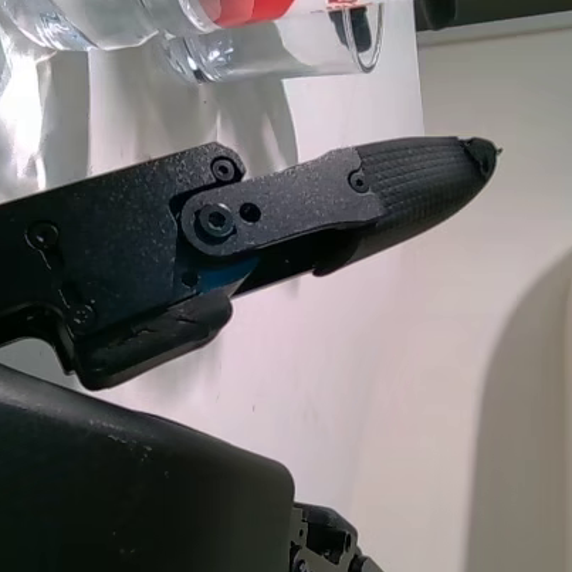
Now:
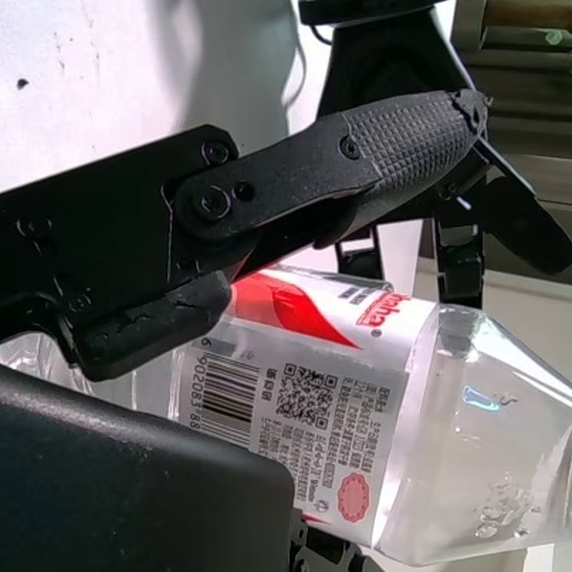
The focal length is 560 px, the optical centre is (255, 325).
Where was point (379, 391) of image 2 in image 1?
out of view
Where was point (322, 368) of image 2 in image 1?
out of view
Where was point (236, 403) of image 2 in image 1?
out of view
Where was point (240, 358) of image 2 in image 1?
out of view
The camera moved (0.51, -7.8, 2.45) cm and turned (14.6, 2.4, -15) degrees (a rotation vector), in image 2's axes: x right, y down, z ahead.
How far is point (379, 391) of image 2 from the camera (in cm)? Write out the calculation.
Match in image 1: out of view, so can't triangulate
Depth by eye ≈ 9.7 cm
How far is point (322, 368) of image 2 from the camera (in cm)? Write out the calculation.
Match in image 1: out of view, so can't triangulate
Depth by eye ≈ 10.1 cm
